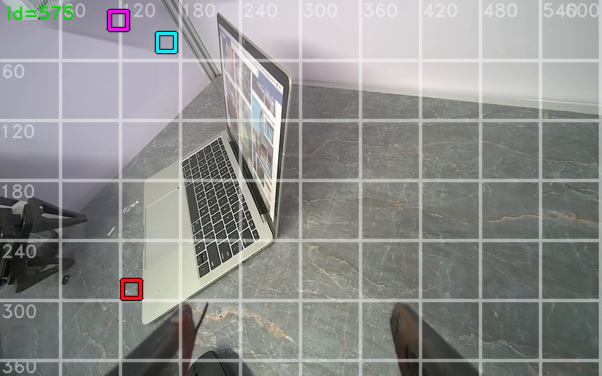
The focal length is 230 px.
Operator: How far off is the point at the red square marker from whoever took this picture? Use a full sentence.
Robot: Seen from the camera, the point at the red square marker lies at a depth of 363 millimetres.
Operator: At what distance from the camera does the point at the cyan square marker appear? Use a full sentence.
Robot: Seen from the camera, the point at the cyan square marker lies at a depth of 633 millimetres.
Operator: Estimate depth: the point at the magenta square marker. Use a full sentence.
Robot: The distance from the camera to the point at the magenta square marker is 544 millimetres.
